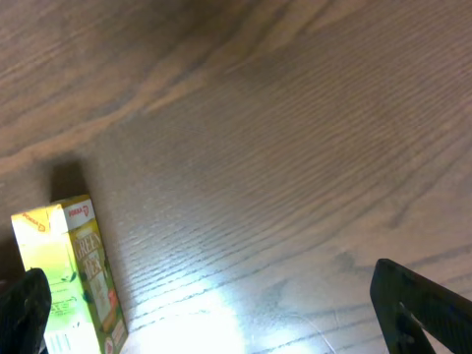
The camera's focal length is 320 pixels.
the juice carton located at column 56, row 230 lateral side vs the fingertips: left
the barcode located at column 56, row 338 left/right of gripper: left
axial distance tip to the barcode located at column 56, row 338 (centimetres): 8.5
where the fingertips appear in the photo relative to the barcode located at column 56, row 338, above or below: above
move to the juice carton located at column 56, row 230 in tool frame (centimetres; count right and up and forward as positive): -10.3, -5.6, 11.4
